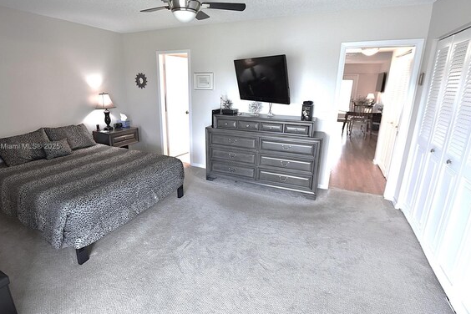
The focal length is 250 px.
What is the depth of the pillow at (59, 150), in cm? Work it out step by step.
Opposite edges: (44, 151), (70, 146)
Real size ≈ 35.3 cm
Size in pixels = √((70 - 44)² + (151 - 146)²) = 26 px
Distance = focal length · real size / size in pixels = 250 · 35.3 / 26 = 339.4 cm
